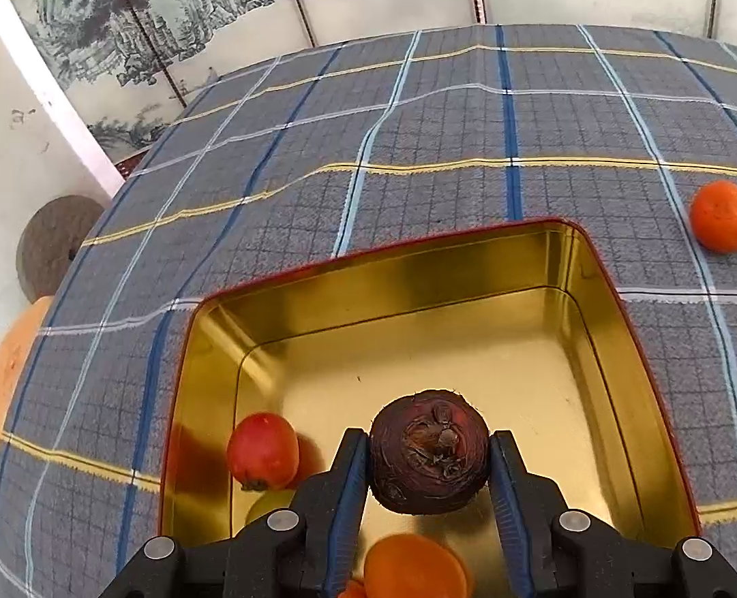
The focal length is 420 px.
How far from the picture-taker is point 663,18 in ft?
1.76

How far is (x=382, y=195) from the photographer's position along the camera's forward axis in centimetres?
26.4

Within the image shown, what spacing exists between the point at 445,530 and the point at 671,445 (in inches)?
3.54

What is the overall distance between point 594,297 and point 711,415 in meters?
0.08

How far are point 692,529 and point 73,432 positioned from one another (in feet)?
1.06

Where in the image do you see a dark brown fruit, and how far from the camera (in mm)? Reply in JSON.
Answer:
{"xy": [428, 451], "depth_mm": 97}

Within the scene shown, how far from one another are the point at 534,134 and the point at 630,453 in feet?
0.74

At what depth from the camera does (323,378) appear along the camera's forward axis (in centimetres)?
19.6

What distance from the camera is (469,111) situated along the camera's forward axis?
0.987 ft

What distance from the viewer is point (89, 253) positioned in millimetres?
365

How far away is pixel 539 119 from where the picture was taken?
27.6 cm

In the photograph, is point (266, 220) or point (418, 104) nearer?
point (266, 220)

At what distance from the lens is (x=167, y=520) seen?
5.01 inches

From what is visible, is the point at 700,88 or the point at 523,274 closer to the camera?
the point at 523,274

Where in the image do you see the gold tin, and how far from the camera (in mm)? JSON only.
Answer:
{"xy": [568, 259], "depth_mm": 160}

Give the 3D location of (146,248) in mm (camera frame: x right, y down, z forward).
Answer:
(-193, -46, 325)

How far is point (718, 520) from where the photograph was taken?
10.4cm

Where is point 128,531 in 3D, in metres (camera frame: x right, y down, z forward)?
(-0.138, 0.122, 0.178)
